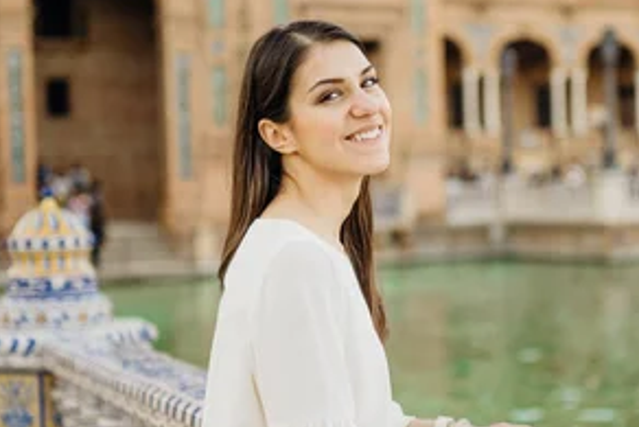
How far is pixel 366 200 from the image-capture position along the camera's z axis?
224 cm

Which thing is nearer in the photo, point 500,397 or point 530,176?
point 500,397

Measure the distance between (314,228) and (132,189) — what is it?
27779 mm

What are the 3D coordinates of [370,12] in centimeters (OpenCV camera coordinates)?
(111, -433, 2752)

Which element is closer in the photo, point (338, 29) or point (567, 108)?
point (338, 29)

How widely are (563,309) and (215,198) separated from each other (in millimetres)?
12099

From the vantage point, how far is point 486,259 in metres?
25.5

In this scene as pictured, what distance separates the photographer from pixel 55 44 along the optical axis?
2908cm

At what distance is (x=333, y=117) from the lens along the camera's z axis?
6.66 feet

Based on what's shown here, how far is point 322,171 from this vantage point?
206 cm

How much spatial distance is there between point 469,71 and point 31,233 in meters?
33.3

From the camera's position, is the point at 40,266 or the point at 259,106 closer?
the point at 259,106

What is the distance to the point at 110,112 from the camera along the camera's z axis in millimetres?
29490

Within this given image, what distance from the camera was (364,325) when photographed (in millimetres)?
1874

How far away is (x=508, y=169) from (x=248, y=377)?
28.1 m

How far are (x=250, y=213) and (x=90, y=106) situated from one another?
2780 cm

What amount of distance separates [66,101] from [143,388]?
27.1m

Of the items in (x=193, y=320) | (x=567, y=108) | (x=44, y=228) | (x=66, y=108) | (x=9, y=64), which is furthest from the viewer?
(x=567, y=108)

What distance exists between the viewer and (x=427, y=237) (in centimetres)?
2657

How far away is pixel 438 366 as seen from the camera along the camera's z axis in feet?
35.8

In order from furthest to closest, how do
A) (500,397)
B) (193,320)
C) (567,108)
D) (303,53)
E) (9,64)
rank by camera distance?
(567,108)
(9,64)
(193,320)
(500,397)
(303,53)

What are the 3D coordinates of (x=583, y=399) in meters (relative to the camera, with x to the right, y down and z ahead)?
(1.89, 1.33, 9.01)

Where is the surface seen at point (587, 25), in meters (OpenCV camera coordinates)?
(8.17, -5.74, 38.56)
